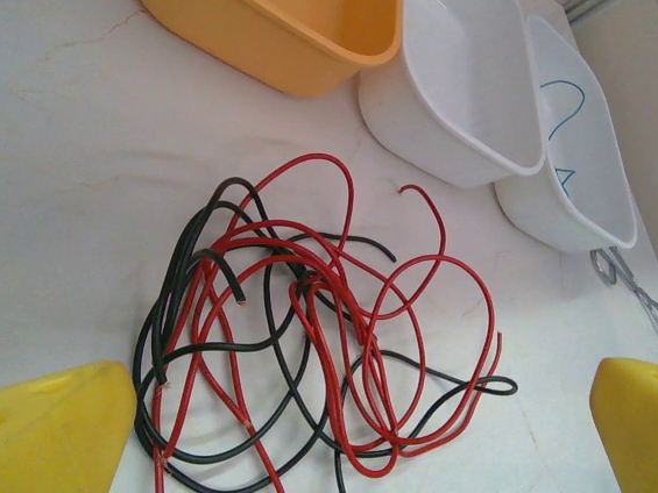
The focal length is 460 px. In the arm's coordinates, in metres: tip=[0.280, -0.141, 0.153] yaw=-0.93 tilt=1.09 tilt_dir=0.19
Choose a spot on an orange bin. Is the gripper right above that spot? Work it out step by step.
Orange bin: pixel (268, 5)
Going straight down, the gripper lands at: (150, 417)
Offset right in the image ≈ 0.000 m
Offset up in the image ≈ 0.182 m
Image right, in the arm's axes = (cos(yaw), sin(yaw)) = (cos(-0.93), sin(-0.93)) = (0.598, -0.802)
Image up, in the arm's axes = (-sin(yaw), cos(yaw)) = (0.802, 0.598)
Move = offset right × image right + offset up × image up = 0.000 × (0.598, -0.802) + 0.182 × (0.802, 0.598) = (0.146, 0.109) m
Goal = tip + move = (0.280, -0.141) + (0.146, 0.109) = (0.426, -0.032) m
Distance to move = √(0.146² + 0.109²) = 0.182 m
Lined up (within 0.02 m)? 0.182 ≥ 0.02, so no
